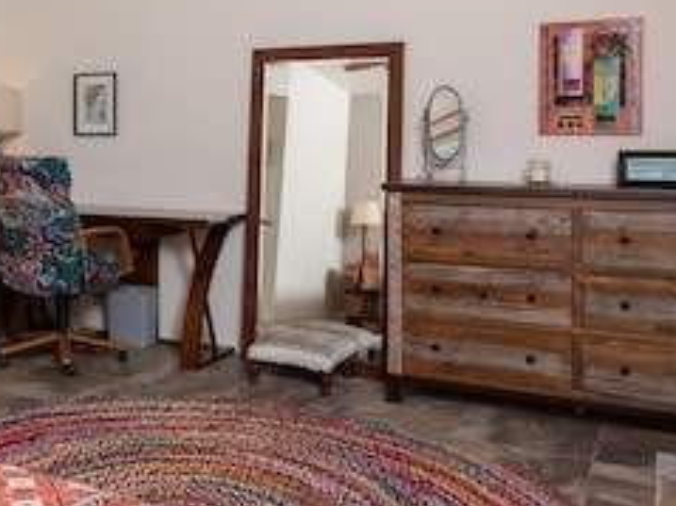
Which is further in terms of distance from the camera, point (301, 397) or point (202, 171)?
point (202, 171)

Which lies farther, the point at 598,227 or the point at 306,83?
the point at 306,83

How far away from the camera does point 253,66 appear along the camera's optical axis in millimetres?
4745

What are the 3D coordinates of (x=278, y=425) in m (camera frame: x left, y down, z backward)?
(0.26, 0.69, -3.69)

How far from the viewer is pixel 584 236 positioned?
3920 mm

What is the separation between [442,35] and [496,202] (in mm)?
977

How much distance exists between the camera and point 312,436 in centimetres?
357

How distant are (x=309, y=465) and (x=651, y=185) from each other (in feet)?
6.33

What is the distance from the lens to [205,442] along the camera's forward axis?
3.41 metres

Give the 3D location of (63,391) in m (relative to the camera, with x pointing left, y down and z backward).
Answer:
(1.26, 0.64, -3.95)

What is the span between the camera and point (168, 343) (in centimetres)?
501

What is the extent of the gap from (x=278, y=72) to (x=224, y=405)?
184 centimetres

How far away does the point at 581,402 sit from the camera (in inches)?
157

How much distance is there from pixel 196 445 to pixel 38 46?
2944mm

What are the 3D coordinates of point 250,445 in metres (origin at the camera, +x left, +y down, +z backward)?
(0.35, 0.72, -3.43)

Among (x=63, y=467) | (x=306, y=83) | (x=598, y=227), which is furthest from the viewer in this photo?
(x=306, y=83)

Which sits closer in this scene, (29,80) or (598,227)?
(598,227)

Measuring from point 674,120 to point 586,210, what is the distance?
70cm

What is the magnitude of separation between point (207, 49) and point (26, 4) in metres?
1.27

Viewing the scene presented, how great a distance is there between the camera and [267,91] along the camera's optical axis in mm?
4745

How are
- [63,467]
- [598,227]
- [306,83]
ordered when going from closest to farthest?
[63,467] < [598,227] < [306,83]

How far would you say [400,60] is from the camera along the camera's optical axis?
14.8 ft

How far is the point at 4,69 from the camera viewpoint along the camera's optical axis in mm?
5216
